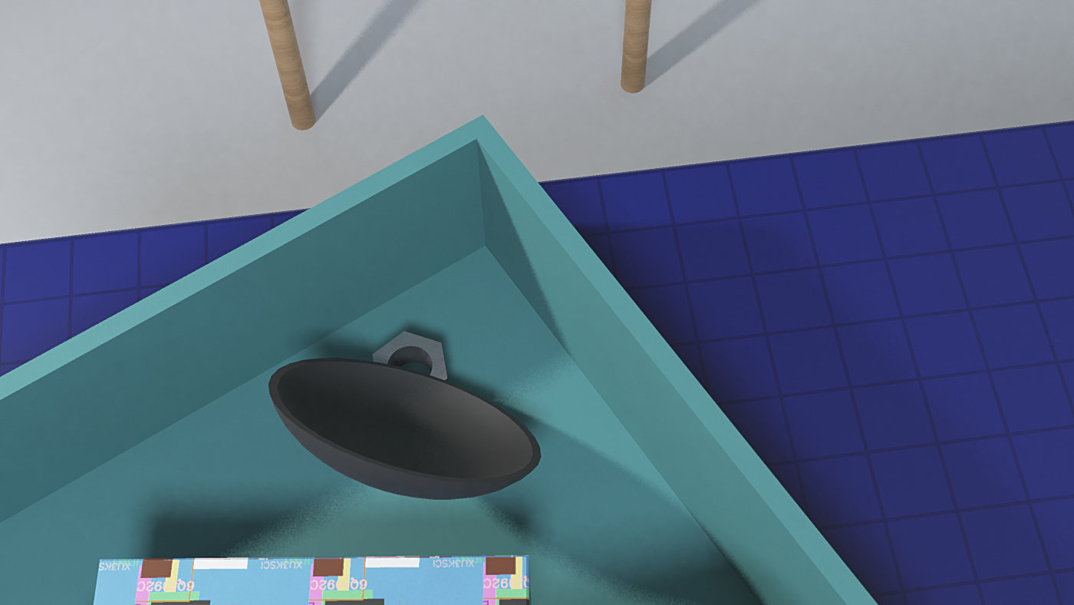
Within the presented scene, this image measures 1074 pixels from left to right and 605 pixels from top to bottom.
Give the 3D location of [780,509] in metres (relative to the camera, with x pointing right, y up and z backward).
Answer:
(0.074, -0.063, -0.451)

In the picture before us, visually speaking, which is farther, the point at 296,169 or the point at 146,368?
the point at 296,169

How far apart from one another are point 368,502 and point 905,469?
0.195 meters

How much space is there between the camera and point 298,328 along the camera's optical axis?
1.795 ft

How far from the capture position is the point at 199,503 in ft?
1.744

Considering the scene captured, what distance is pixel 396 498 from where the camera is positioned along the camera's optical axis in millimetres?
531

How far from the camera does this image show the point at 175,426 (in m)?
0.546

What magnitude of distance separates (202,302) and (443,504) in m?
0.112

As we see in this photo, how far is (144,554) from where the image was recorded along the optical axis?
20.56 inches

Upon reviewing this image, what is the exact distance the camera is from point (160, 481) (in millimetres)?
536

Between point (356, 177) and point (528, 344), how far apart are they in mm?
1117

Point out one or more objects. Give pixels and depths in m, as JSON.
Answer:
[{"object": "bowl", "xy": [402, 428], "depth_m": 0.521}]

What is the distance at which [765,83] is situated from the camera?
5.600ft

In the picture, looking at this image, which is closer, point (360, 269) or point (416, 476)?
point (416, 476)

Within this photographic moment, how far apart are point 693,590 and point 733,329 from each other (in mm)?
106

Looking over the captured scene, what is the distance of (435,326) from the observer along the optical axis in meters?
0.565

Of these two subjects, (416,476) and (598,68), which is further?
(598,68)

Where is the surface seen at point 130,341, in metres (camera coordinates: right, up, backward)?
(-0.134, -0.013, -0.490)
